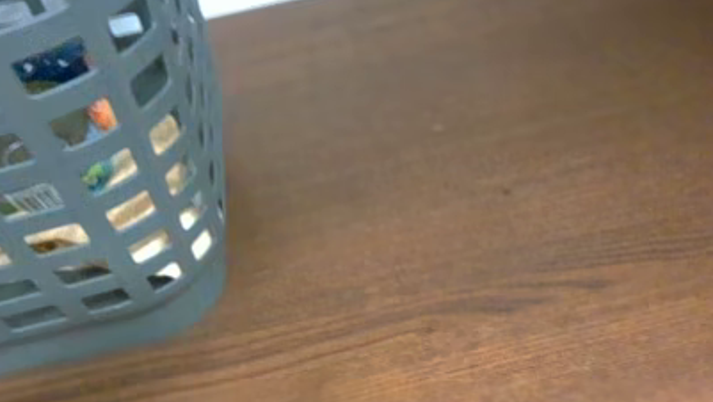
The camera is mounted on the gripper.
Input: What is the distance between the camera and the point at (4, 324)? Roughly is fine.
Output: 27 cm
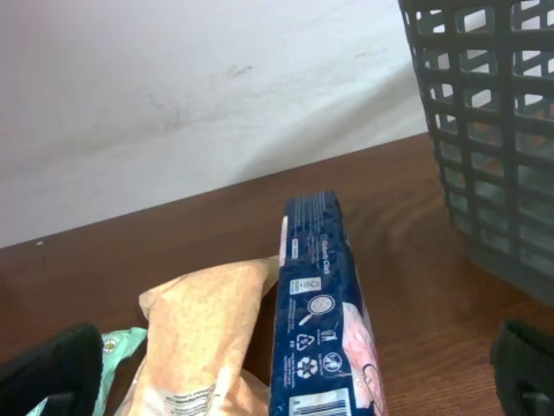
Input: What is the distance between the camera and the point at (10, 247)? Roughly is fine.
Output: 69 cm
